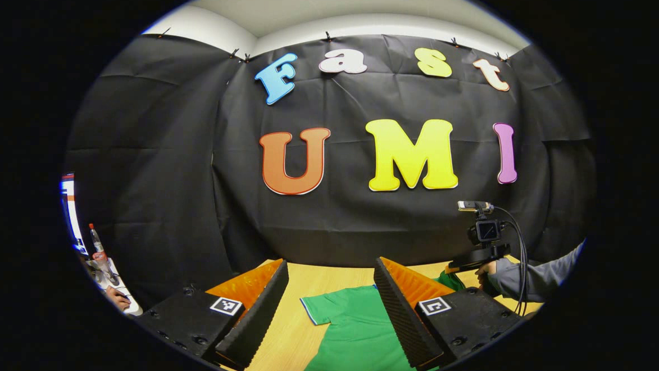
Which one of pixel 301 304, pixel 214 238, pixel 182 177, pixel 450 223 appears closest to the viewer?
pixel 301 304

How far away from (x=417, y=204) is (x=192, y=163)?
96.0 cm

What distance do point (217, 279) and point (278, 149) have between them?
746 millimetres

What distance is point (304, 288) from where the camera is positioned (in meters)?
0.471

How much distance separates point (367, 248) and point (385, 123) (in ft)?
1.773

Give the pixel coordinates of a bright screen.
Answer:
(69, 207)

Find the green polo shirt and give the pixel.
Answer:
(358, 337)

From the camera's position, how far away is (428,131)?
590 millimetres

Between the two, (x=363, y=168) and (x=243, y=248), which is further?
(x=243, y=248)

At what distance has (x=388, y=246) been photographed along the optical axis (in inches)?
23.48

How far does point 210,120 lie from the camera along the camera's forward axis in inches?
29.09

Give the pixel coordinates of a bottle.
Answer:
(96, 243)

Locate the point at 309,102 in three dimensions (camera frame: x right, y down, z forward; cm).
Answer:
(-9.3, -43.9, 74.8)

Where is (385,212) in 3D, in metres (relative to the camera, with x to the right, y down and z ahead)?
(0.197, 0.108, 0.601)

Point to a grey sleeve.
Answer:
(544, 275)

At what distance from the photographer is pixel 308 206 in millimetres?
668

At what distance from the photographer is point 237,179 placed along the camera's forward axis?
718 mm

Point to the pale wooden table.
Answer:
(280,342)

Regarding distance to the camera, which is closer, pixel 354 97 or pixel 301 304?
pixel 301 304

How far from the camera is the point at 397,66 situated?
2.209 ft

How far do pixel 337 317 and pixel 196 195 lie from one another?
0.758 meters

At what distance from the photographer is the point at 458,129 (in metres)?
0.554
